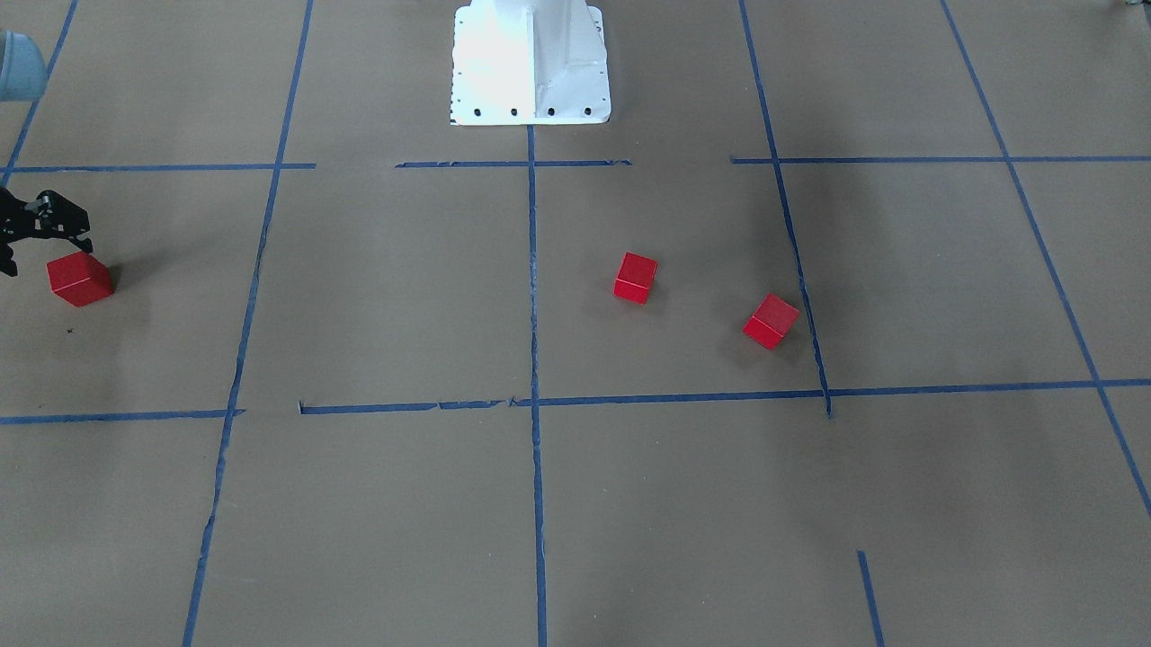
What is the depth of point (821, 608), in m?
0.745
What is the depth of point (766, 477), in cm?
80.9
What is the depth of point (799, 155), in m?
1.027
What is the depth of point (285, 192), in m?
0.957
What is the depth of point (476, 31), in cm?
99.8
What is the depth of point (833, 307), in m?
0.918
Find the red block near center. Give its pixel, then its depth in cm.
(635, 279), 86.3 cm
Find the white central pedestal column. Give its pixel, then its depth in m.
(514, 61), 0.996 m
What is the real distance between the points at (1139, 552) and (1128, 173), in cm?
64.1
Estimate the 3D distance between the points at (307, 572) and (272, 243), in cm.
47.4
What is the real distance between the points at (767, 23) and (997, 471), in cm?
84.4
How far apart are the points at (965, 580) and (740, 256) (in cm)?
51.3
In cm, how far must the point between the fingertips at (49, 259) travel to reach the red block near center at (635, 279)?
76.5
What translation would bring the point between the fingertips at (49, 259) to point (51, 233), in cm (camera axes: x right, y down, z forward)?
4.8, -2.5, -5.4
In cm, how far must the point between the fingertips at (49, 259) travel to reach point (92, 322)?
9.7
